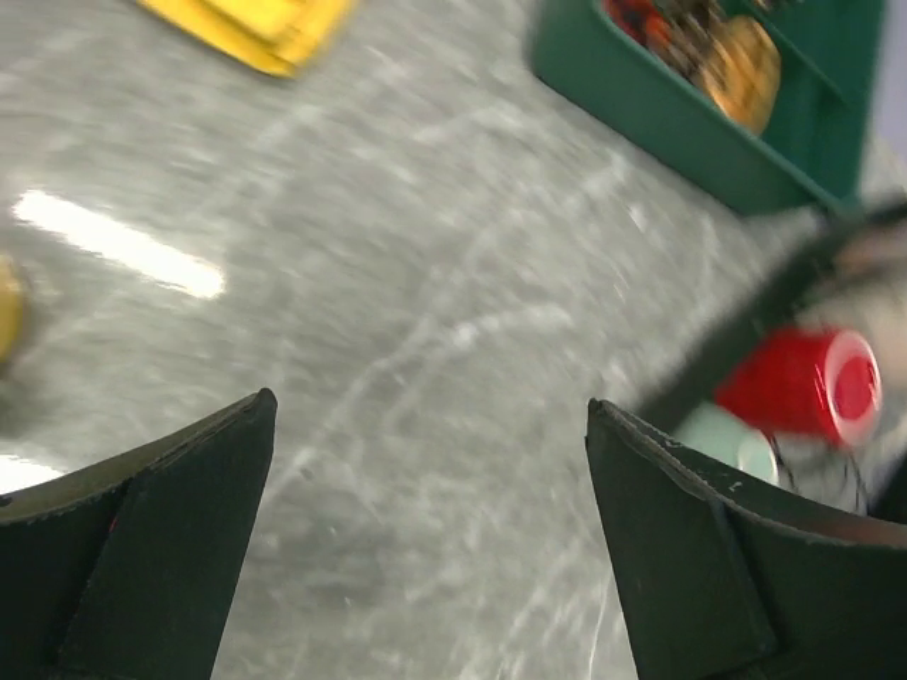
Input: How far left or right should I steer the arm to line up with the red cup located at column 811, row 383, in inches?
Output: 10.0 in right
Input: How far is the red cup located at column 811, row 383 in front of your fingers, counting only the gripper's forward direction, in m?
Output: 0.144 m
